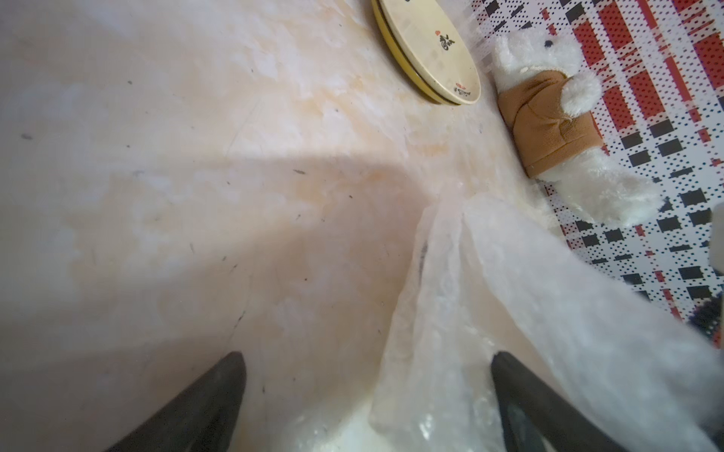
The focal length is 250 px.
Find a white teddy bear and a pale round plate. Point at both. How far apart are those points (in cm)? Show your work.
White teddy bear: at (549, 95), depth ~ 34.1 cm
Pale round plate: at (426, 35), depth ~ 25.9 cm
Gap in the image plane ~ 18.6 cm
Depth gap = 34.1 - 25.9 = 8.2 cm
Distance = sqrt(gap in the image plane**2 + depth gap**2) = sqrt(18.6**2 + 8.2**2) = 20.3 cm
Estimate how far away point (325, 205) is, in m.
0.137
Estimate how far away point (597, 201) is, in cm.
34.8
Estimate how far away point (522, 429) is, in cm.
8.1
